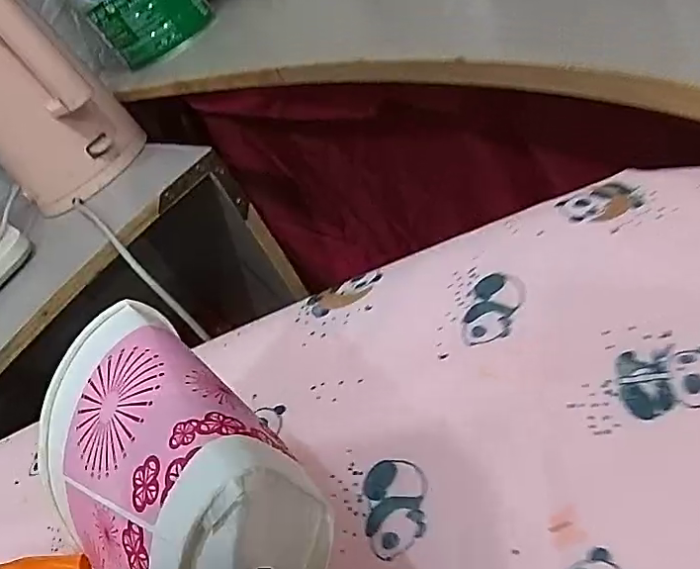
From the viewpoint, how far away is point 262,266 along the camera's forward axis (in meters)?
0.613

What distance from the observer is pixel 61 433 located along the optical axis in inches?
5.76

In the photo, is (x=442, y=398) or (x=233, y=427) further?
(x=442, y=398)

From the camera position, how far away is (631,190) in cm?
23.6

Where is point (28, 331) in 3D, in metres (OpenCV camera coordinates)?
(-0.265, 0.031, 0.461)

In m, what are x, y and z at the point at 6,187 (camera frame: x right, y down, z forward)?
(-0.414, -0.142, 0.679)

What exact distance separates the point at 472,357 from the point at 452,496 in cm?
5.1

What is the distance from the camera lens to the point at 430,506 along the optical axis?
173mm

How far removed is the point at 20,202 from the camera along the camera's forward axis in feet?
2.055

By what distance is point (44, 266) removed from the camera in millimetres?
526

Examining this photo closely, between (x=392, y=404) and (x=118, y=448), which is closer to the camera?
(x=118, y=448)

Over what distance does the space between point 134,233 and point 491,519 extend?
42.7cm

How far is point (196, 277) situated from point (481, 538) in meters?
0.461

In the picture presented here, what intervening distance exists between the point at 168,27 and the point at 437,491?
0.624m

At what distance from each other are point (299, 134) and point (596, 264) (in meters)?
0.459

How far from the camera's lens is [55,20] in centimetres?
65.2

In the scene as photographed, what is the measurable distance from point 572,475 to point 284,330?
5.45 inches

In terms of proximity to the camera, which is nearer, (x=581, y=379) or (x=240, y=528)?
(x=240, y=528)

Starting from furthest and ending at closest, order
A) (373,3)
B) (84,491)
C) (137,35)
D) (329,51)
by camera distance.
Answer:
(137,35), (373,3), (329,51), (84,491)

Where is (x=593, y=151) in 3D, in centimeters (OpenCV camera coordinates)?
(15.1, -8.7, 35.2)

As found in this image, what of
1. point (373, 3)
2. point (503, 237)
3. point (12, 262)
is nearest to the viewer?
point (503, 237)

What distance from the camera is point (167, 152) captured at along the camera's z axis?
58.8 centimetres

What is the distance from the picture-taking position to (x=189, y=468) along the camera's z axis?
4.85 inches
